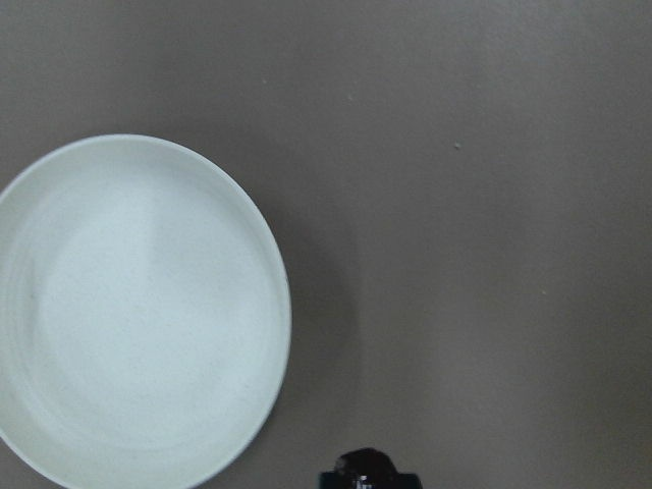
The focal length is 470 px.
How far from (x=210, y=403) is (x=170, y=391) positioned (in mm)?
26

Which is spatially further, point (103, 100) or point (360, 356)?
point (103, 100)

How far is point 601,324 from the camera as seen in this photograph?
252 millimetres

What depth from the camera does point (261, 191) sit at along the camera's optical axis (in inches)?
11.04

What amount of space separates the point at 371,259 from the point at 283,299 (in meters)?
0.055

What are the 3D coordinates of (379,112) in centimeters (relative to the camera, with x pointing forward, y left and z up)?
(27.2, -3.0, 7.5)

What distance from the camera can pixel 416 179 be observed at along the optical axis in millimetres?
268

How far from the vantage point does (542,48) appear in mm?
260

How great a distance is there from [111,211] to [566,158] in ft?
0.877

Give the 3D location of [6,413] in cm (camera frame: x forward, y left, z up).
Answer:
(27.8, 19.0, -10.1)

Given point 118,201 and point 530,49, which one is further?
point 118,201

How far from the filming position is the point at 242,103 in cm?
28.4

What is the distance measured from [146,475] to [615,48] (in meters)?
0.355

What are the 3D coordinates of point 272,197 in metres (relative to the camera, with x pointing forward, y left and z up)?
(0.279, 0.032, 0.027)

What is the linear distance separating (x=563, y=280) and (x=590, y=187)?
0.052 meters

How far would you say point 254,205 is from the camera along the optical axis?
0.270 meters

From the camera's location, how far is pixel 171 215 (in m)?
0.285

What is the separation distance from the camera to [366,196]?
27.2cm

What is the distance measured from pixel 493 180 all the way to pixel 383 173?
0.200ft

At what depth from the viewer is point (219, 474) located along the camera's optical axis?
278 mm

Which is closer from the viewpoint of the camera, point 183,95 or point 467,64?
point 467,64
